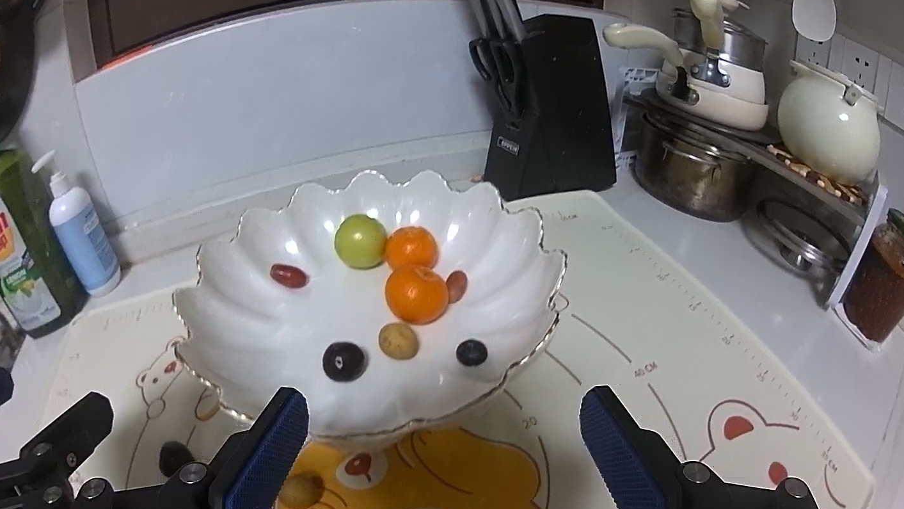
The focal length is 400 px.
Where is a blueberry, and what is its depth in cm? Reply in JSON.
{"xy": [343, 360], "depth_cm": 25.2}
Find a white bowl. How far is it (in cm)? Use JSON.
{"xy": [258, 337], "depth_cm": 28.8}
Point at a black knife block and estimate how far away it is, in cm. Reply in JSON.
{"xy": [560, 146], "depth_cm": 42.9}
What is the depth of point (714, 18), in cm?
25.0
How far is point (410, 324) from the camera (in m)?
0.30
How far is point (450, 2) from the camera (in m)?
0.39
